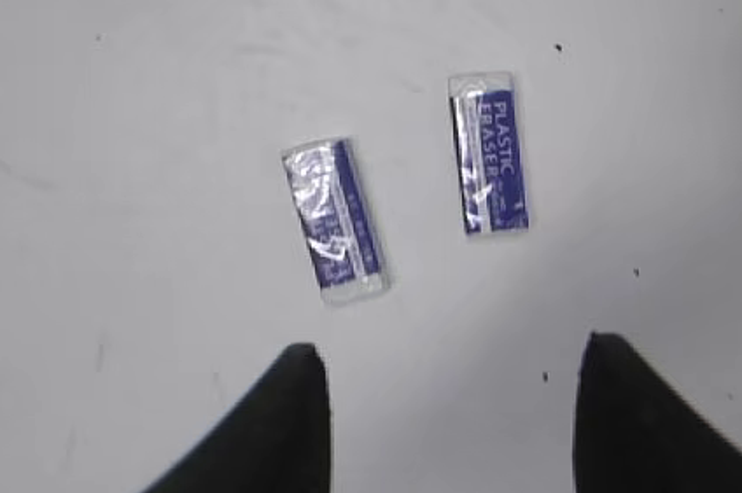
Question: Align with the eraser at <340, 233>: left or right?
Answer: Going by the photo, left.

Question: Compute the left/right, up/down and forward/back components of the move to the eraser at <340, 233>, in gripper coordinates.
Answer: It's 0.032 m to the left, 0.037 m down and 0.139 m forward in the gripper's frame.

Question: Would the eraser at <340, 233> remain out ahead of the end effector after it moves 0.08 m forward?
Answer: yes

